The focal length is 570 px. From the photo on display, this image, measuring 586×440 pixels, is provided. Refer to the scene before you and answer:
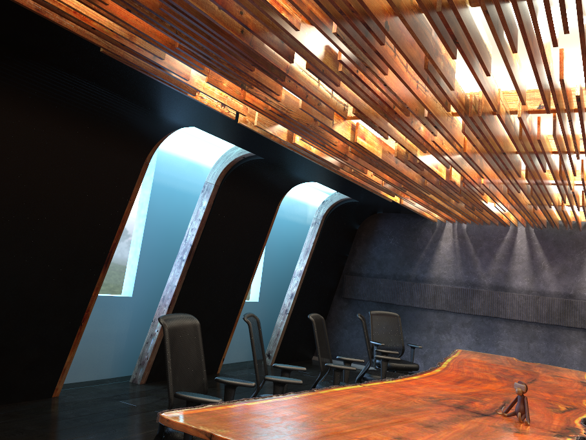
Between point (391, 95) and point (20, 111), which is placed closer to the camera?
point (391, 95)

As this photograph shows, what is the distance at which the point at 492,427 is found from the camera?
3606 mm

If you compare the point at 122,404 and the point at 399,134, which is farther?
the point at 122,404

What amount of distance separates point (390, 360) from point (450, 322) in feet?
9.29

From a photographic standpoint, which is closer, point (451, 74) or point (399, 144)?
point (451, 74)

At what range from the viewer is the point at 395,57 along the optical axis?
3517 millimetres

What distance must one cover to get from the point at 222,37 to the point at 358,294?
8.95 m

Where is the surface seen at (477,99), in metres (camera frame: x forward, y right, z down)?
(4.45, 1.49, -0.96)

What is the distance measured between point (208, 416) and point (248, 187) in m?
5.32

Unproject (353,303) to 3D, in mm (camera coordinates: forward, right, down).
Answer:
(11749, 1222, 1669)

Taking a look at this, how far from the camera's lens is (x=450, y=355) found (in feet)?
24.9

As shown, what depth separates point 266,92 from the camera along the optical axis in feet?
14.0

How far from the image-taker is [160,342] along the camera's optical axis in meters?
7.78

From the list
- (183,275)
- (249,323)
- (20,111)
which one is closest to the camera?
(249,323)

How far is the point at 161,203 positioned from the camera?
334 inches

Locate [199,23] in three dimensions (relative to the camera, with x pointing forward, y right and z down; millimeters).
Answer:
(3185, -549, -1137)

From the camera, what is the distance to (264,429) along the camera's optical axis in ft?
9.71

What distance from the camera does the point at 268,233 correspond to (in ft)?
30.0

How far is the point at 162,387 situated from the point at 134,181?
9.45 ft

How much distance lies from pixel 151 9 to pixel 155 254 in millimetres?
5794

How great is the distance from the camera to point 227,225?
8.13 meters

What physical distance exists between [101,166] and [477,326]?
7.47 metres

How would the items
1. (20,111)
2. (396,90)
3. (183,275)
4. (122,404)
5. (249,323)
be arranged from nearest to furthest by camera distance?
(396,90) → (249,323) → (20,111) → (122,404) → (183,275)
